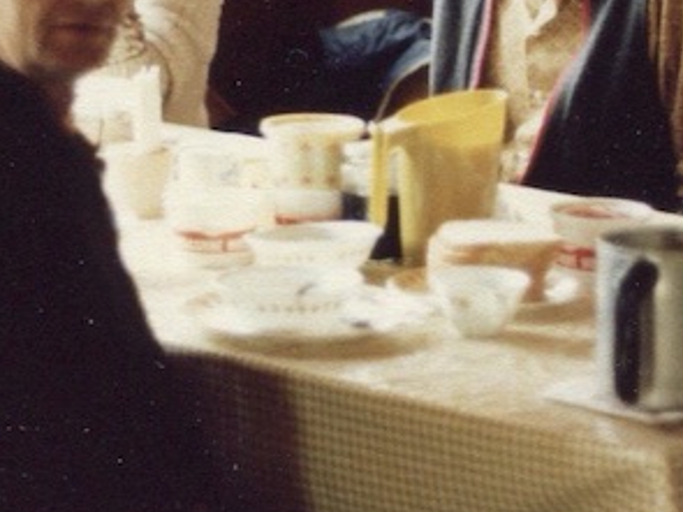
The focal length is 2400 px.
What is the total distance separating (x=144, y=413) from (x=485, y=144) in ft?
2.65

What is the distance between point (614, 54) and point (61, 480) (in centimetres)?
165

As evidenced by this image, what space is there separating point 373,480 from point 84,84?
1.47 m

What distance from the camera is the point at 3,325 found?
215 centimetres

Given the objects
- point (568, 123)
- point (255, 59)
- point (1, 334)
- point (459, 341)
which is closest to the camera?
point (1, 334)

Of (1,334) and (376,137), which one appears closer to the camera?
(1,334)

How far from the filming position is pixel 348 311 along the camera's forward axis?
8.50 ft

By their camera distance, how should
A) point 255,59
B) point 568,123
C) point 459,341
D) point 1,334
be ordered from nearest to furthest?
point 1,334 → point 459,341 → point 568,123 → point 255,59

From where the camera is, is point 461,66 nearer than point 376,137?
No

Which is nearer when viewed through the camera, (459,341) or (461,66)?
(459,341)

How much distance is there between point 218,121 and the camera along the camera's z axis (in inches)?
224

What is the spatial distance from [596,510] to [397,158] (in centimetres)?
79

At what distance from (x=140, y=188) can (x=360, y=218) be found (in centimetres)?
30

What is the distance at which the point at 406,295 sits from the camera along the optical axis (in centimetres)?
272

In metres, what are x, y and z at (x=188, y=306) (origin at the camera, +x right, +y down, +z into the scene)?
(-0.17, 0.06, 2.69)

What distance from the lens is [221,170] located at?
3.21 meters

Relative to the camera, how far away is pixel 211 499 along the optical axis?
241 centimetres

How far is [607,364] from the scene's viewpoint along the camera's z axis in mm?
2285

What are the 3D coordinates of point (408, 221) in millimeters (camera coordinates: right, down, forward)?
(81, -42, 2900)

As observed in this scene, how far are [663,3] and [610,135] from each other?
216mm

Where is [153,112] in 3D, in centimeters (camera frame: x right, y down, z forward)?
(-26, -20, 330)

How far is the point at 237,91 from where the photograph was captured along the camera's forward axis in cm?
602

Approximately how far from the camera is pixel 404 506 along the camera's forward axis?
237 cm
